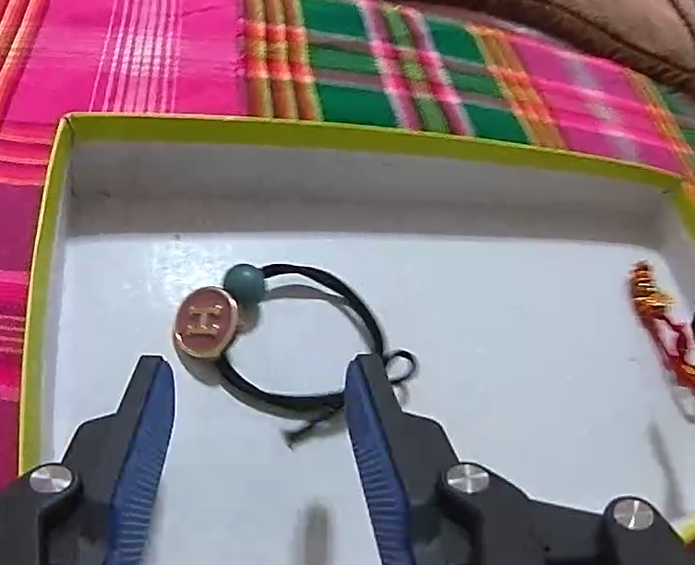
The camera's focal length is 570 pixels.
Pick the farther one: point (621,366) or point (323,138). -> point (621,366)
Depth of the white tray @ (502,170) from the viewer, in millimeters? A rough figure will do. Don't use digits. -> two hundred sixteen millimetres
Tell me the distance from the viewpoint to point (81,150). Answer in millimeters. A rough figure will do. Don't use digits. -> one hundred fifty-six millimetres
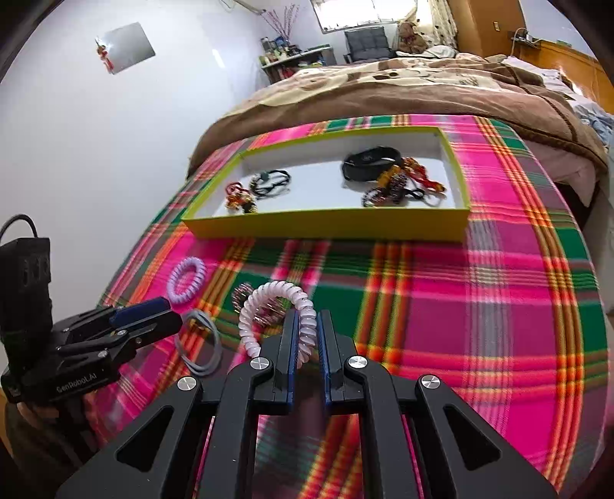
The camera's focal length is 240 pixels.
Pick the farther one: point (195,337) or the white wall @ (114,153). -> the white wall @ (114,153)
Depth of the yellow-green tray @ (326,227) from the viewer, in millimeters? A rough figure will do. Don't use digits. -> one hundred eighty-five millimetres
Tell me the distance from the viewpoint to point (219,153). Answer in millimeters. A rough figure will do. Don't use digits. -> four hundred sixty-five millimetres
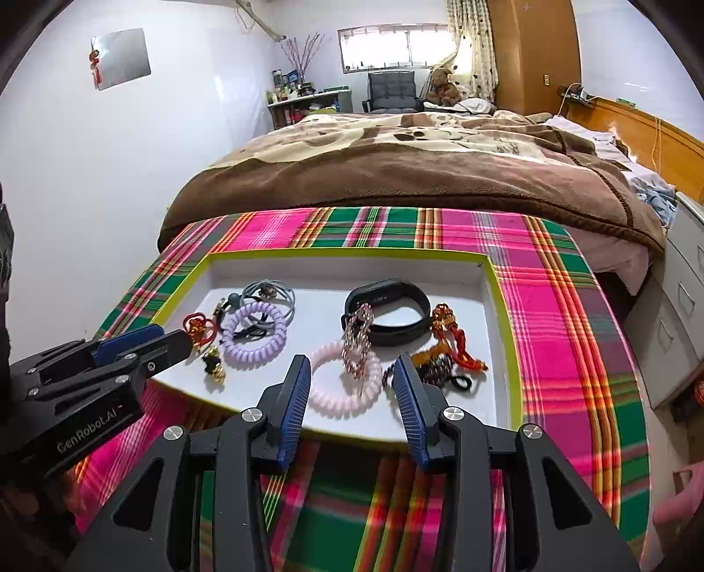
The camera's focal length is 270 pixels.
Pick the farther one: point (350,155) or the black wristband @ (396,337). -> point (350,155)
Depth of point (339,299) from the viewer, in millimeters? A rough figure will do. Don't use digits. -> two hundred thirty-three millimetres
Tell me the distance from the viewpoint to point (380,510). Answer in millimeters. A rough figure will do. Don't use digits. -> one hundred thirteen millimetres
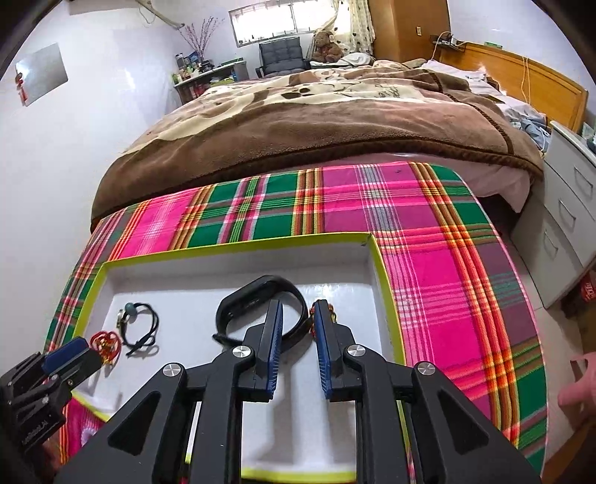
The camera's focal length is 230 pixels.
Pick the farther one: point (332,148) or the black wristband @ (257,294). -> point (332,148)
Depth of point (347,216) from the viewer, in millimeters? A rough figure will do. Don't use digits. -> two hundred fifteen millimetres
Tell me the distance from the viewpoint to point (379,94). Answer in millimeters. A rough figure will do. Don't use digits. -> seven hundred nine millimetres
